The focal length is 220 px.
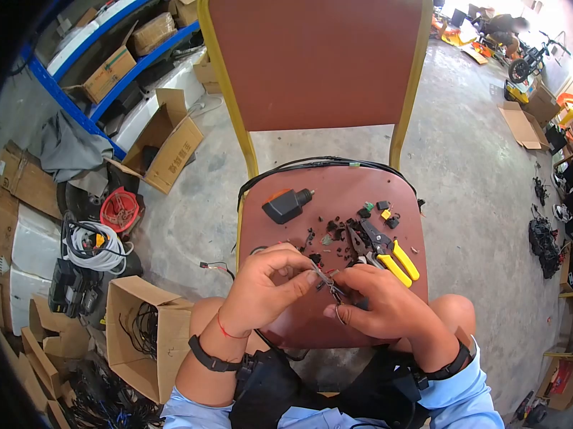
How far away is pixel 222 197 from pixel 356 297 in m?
0.848

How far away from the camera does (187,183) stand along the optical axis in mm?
1057

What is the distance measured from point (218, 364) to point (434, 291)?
2.815 ft

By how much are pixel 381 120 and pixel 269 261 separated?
16.65 inches

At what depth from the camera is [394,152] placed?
0.479m

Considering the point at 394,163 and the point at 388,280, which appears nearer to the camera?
the point at 388,280

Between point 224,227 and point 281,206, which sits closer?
point 281,206

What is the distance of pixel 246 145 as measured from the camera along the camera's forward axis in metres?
0.488

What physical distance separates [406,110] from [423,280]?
14.14 inches

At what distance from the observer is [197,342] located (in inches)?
9.93

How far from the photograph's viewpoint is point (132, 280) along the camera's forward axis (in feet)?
2.265

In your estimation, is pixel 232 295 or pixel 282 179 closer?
pixel 232 295

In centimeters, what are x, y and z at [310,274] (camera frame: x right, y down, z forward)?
(2.8, 7.1, 25.0)

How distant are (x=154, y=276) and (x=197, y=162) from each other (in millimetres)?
624

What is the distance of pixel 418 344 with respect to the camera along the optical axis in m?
0.205

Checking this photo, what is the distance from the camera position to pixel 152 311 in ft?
2.777

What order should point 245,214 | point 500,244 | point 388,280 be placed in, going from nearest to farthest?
point 388,280 → point 245,214 → point 500,244

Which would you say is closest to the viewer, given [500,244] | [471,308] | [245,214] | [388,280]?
[388,280]

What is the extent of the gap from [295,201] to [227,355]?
0.283 meters

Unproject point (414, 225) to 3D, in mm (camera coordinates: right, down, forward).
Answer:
(264, 23, 401)

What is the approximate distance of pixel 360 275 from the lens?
0.243 m

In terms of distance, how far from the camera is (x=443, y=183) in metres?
0.858

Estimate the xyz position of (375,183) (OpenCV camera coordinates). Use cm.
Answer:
(19.0, -6.7, 44.5)
